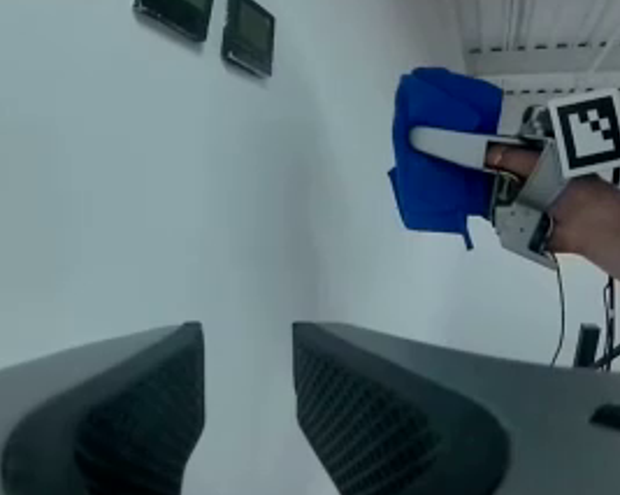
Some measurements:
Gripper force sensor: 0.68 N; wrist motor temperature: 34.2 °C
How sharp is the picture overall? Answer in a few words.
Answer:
Somewhat soft and slightly blurry.
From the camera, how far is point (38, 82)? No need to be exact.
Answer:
~17 cm
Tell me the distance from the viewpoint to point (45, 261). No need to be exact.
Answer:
~21 cm
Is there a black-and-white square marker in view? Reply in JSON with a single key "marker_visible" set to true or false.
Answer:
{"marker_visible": true}
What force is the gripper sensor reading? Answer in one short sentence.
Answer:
The gripper force sensor reads 0.68 N.
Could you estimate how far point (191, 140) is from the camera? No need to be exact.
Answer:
~31 cm
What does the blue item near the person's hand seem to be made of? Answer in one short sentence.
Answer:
It seems to be made of fabric.
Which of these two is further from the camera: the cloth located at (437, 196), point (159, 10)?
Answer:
the cloth located at (437, 196)
